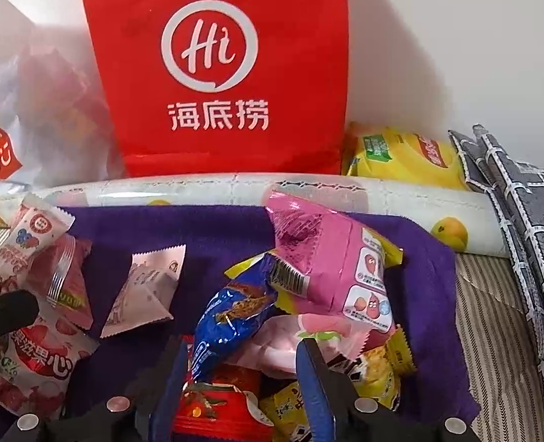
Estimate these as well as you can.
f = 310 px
If I'm looking through this camera, how far away is the purple cloth at (216, 237)?

24.1 centimetres, roughly.

Find the distance between point (72, 219) and the camera.

The depth is 16.7 centimetres.

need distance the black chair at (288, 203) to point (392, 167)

I can't spot any black chair.

Which one is more in the foreground, point (109, 52) or the red packet at (221, 403)?

The red packet at (221, 403) sits closer.

